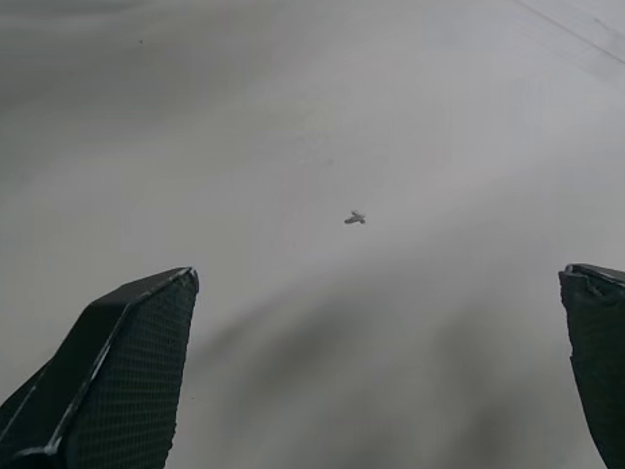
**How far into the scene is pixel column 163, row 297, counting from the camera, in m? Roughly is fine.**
Pixel column 163, row 297 sits about 0.09 metres away.

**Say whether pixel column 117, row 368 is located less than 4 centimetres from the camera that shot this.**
No

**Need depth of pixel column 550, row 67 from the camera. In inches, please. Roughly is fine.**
The depth is 11 inches.

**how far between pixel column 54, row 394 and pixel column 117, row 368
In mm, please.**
It comes to 8 millimetres.

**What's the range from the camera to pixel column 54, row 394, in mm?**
Close to 63 millimetres.

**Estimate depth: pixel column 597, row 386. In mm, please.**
It's about 84 millimetres away.

